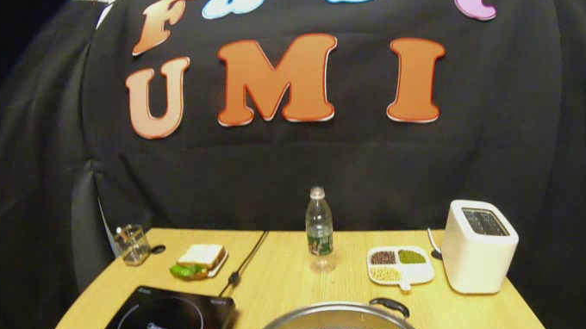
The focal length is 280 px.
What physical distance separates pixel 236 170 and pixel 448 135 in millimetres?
657

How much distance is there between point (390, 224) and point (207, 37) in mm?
934

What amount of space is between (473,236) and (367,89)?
1.754ft

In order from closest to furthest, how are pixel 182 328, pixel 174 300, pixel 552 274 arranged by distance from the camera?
pixel 182 328 < pixel 174 300 < pixel 552 274

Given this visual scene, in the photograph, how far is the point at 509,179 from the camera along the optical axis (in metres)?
0.684

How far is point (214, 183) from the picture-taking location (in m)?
0.910

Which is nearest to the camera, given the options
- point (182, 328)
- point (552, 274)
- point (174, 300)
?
point (182, 328)

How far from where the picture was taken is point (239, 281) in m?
0.599

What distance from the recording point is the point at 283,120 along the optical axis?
81.1cm

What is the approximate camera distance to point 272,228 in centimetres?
90.4

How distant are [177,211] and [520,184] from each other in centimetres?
122.0

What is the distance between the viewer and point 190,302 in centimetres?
45.2

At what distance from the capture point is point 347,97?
76.6cm

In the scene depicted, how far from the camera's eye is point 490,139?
0.682m

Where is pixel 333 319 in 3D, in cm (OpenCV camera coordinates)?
(5.2, 27.6, 37.1)

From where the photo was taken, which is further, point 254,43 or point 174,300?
point 254,43

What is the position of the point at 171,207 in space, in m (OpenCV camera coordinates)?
(-0.481, 0.160, 0.991)

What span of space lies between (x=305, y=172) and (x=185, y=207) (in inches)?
18.85

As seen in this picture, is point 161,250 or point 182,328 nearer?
point 182,328

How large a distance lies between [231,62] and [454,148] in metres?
0.740

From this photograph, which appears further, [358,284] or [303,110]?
[303,110]

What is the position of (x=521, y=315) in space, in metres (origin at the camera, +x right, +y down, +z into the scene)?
(0.409, 0.307, 0.303)

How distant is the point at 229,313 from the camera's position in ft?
1.391
